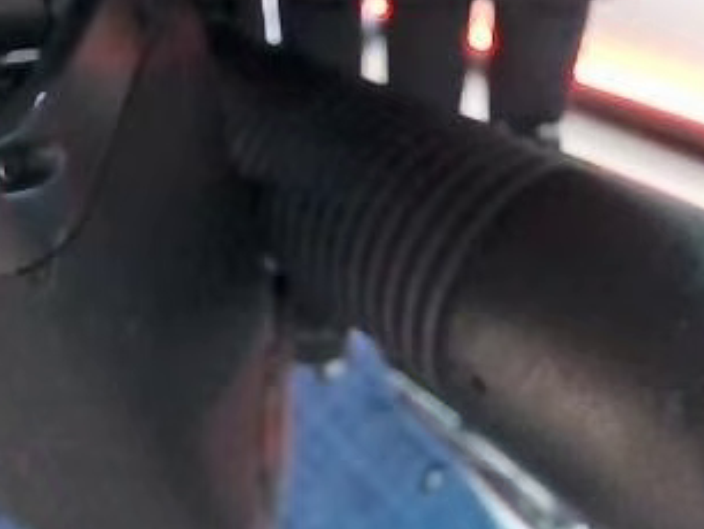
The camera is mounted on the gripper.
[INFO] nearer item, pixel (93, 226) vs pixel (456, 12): Pixel (93, 226).
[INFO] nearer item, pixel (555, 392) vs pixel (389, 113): Pixel (555, 392).
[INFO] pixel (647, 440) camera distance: 0.063 meters.
